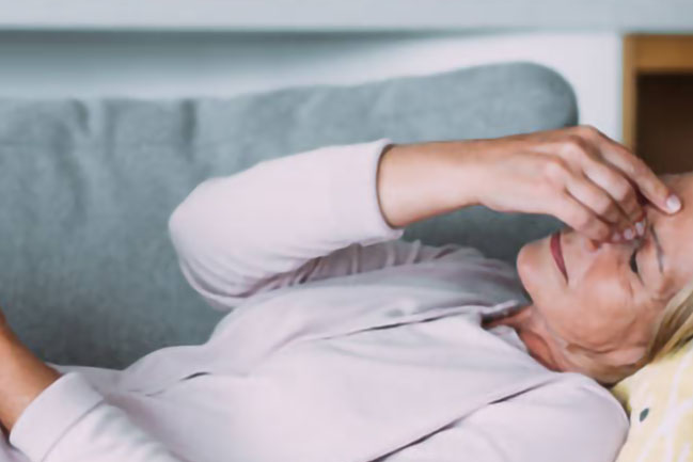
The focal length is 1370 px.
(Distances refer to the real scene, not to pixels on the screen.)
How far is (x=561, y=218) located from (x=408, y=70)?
990mm

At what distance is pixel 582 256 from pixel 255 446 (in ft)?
1.22

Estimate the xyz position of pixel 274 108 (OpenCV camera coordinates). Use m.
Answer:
(-0.09, -0.16, 1.79)

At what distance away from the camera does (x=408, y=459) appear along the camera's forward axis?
1.23 m

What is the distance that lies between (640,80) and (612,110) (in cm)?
33

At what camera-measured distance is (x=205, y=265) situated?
5.09ft

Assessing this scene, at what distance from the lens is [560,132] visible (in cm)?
131

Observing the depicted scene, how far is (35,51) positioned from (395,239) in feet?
3.02

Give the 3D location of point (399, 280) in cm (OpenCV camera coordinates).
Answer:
(6, 5, 149)

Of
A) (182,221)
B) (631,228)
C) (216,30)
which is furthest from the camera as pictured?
(216,30)

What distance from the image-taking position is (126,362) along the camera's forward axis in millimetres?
1648

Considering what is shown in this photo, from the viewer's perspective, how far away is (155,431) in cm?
130

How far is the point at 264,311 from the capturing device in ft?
4.73

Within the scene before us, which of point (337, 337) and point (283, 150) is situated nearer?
point (337, 337)

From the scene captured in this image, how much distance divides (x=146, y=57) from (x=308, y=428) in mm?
1114

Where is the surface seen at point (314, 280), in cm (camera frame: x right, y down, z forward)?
(-4, 6, 158)

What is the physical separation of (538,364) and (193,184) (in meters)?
0.57

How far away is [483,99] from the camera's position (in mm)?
1732

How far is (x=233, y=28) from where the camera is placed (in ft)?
6.88

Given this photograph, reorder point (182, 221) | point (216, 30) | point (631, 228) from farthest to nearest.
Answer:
1. point (216, 30)
2. point (182, 221)
3. point (631, 228)

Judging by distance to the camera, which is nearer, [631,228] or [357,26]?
[631,228]

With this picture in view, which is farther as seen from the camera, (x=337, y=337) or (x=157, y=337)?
(x=157, y=337)

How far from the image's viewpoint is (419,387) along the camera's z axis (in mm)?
1303
